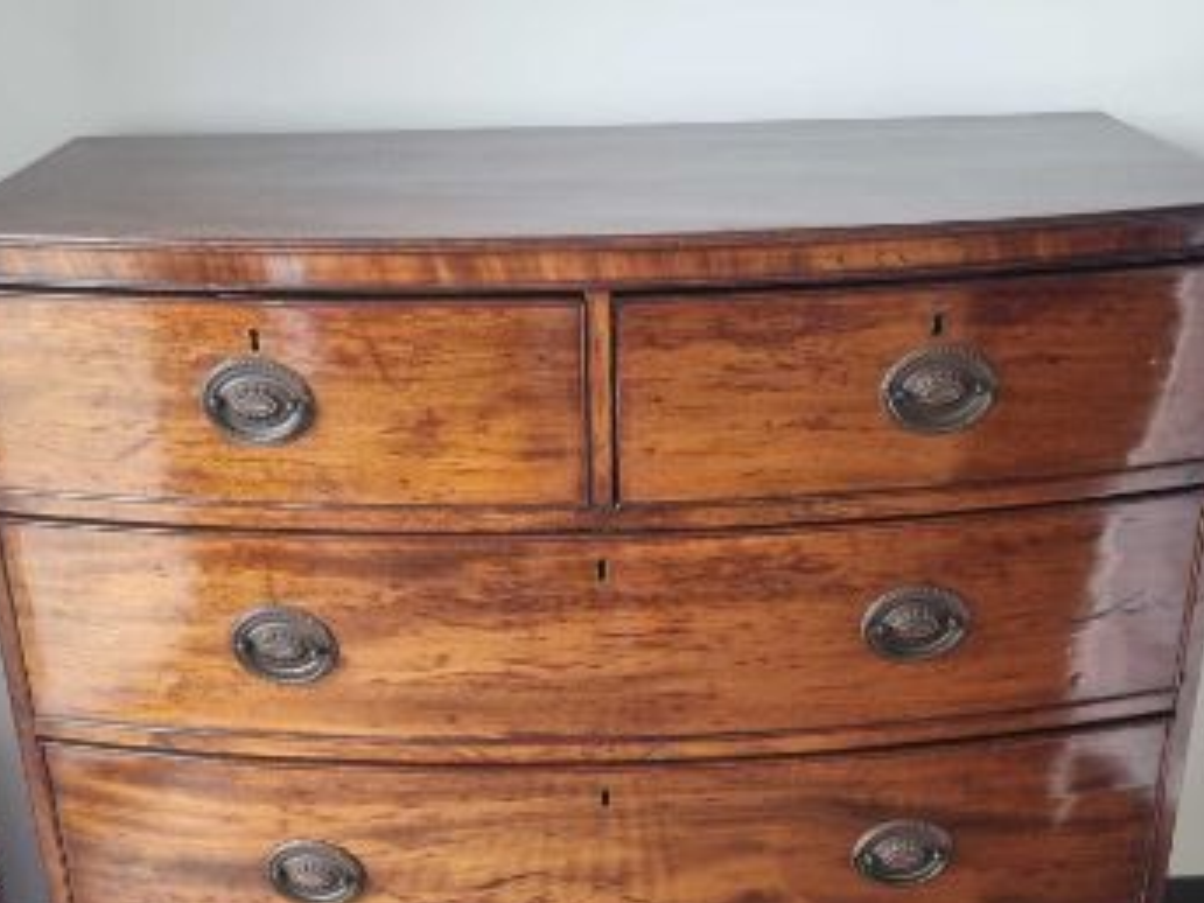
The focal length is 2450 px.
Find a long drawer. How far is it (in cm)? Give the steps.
Pixel: (600, 621)
Edge pixels: (22, 642), (1177, 610)
Span in the image = sqrt((1177 - 22)**2 + (642 - 610)**2) = 1155 px
Physical span ~ 98.0 cm
Depth = focal length * physical span / span in the image = 2450 * 98.0 / 1155 = 207.9 cm
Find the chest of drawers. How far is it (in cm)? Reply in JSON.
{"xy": [600, 642], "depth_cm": 206.3}
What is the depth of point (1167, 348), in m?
2.03
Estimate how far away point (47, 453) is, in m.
2.04
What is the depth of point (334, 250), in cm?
192.8
